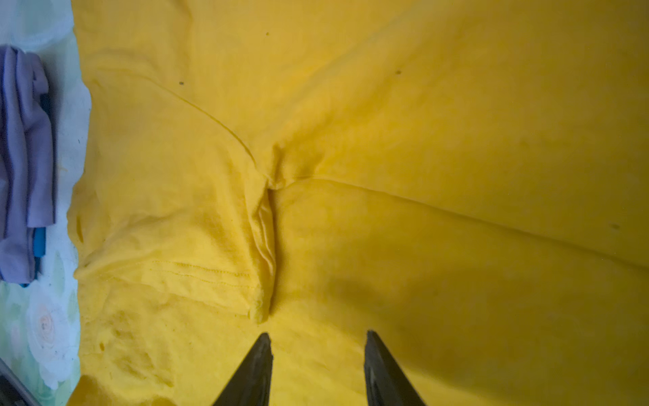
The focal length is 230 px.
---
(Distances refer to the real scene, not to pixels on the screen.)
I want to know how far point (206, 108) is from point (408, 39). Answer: 4.7in
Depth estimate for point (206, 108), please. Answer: 5.7in
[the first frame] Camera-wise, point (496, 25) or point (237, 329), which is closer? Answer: Point (496, 25)
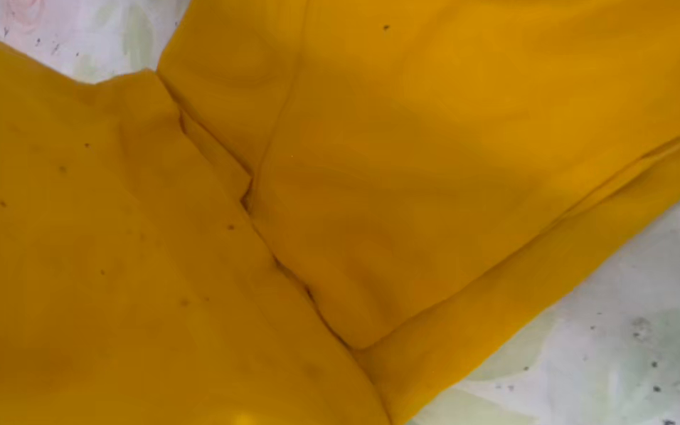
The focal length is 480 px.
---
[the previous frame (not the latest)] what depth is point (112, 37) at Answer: 6.6in
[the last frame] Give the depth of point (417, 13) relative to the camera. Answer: 8.1in
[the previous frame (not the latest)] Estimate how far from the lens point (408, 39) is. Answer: 3.4in
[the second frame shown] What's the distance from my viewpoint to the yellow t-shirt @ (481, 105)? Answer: 7.8in
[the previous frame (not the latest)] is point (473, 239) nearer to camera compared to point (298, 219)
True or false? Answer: True
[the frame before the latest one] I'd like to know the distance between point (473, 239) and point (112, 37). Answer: 10.4in
